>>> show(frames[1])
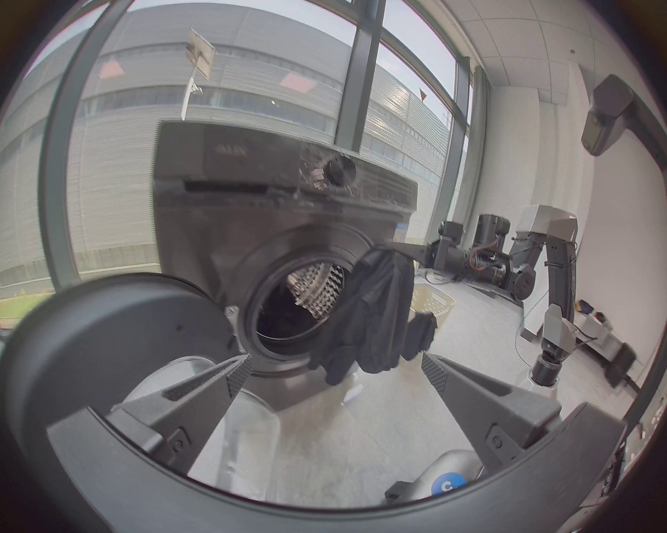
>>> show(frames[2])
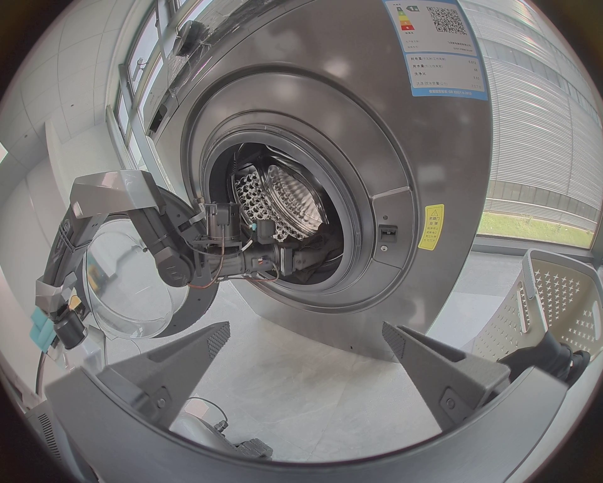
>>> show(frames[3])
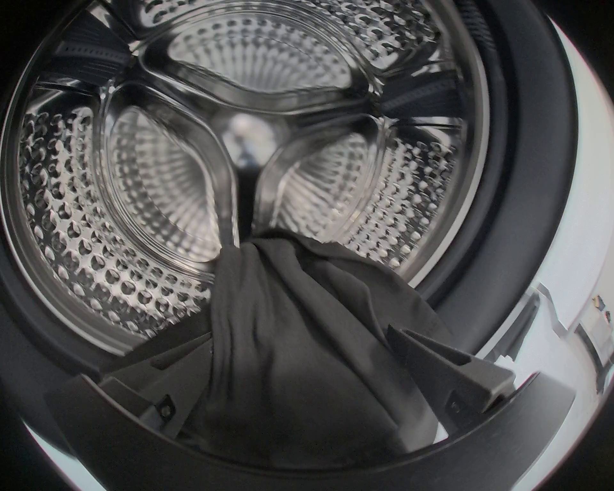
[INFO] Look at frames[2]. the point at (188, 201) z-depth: 36 centimetres.
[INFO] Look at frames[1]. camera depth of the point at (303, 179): 28 centimetres.
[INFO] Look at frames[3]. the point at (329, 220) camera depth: 32 centimetres.
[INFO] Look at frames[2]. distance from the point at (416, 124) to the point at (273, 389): 69 centimetres.
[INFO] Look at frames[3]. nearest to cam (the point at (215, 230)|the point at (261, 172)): The point at (261, 172).
